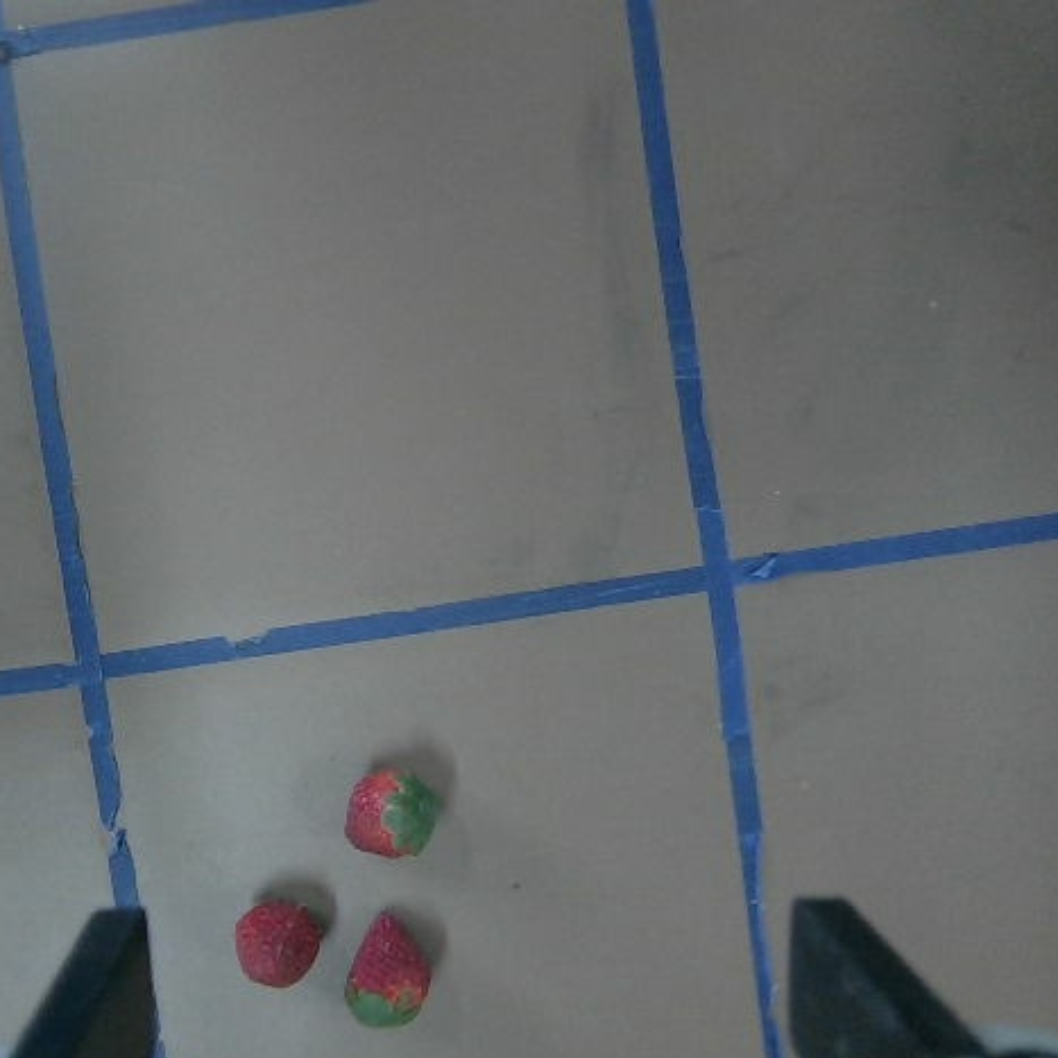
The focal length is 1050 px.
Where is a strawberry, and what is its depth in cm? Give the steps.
Pixel: (388, 984)
Edges: (374, 1025), (405, 933)
Span in pixels = √((405 − 374)² + (1025 − 933)²) = 97 px
Actual span ≈ 3.4 cm
Distance from the camera = focal length × actual span ÷ span in pixels = 1050 × 3.4 ÷ 97 = 36.8 cm
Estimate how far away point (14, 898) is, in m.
0.409
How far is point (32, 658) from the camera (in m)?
0.404
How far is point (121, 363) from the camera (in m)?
0.397
